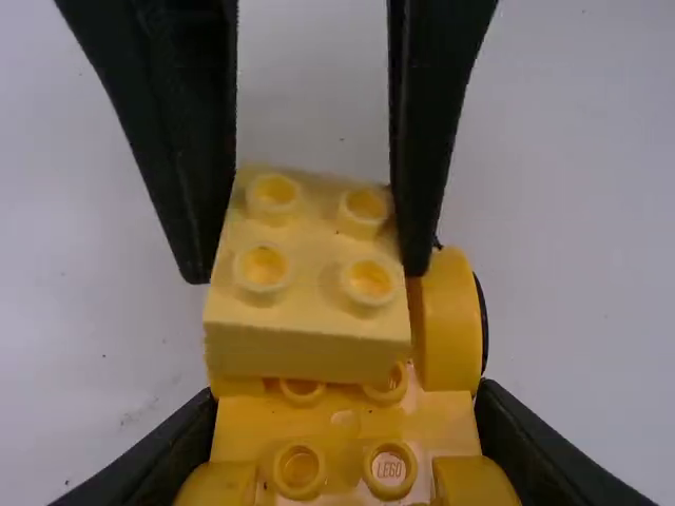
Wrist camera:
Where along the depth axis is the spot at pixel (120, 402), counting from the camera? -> Roughly 10.5 cm.
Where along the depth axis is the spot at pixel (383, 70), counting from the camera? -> Roughly 18.2 cm.
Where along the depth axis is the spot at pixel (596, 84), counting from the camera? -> Roughly 17.1 cm.
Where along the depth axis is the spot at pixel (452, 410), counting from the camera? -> Roughly 7.8 cm.
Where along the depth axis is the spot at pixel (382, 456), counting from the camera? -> Roughly 7.2 cm.
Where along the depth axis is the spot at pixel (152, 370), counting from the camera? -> Roughly 10.9 cm.
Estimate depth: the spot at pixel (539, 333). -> 11.2 cm or so.
